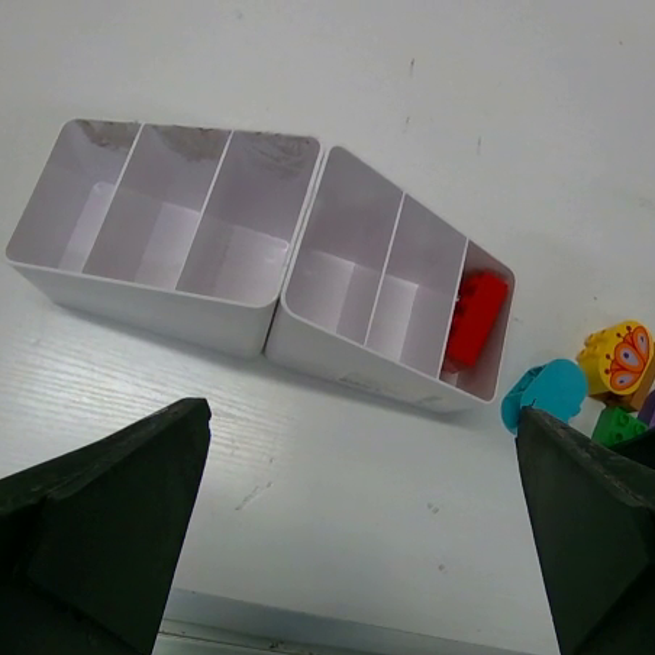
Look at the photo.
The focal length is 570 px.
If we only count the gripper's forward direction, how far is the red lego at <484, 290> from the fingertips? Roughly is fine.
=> Approximately 19 centimetres.
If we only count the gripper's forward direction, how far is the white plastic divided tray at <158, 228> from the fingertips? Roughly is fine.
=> Approximately 22 centimetres.
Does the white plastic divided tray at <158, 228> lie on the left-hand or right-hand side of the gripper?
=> Left.
